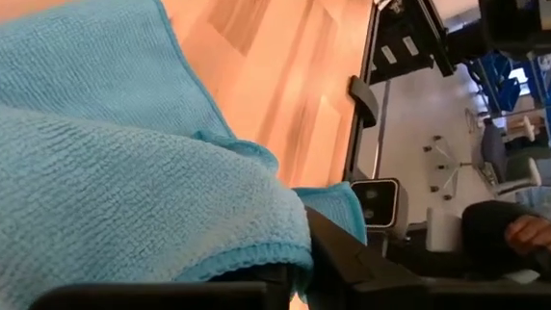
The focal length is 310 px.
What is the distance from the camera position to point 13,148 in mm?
82

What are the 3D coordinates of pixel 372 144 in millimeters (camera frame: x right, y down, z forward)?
(694, -72, 2259)

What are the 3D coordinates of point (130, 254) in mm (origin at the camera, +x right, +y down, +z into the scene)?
(-38, 26, 80)

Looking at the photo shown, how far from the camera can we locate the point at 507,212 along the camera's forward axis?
0.664 metres

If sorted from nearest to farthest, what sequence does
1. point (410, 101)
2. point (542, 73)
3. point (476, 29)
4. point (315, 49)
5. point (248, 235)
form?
point (248, 235)
point (315, 49)
point (476, 29)
point (410, 101)
point (542, 73)

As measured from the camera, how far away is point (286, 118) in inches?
10.18

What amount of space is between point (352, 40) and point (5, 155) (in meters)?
0.360

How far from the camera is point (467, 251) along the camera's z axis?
2.298ft

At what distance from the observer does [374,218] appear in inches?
10.19

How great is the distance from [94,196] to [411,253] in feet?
2.459

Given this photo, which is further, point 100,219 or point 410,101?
point 410,101

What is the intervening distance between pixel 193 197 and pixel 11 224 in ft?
0.148

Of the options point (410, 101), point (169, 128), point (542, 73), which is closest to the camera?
point (169, 128)

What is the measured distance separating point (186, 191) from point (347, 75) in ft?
0.982

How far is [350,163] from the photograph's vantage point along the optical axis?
0.321 metres

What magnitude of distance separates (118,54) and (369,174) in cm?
213.7

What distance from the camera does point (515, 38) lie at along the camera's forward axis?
137 mm

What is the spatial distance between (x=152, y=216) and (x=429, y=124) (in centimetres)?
347.7

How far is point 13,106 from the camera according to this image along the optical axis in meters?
0.122

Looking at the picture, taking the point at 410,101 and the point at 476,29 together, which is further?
the point at 410,101

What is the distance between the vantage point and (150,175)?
0.286 ft

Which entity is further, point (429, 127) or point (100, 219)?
point (429, 127)

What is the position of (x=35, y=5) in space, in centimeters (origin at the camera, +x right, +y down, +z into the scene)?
(-11.0, -6.9, 14.1)
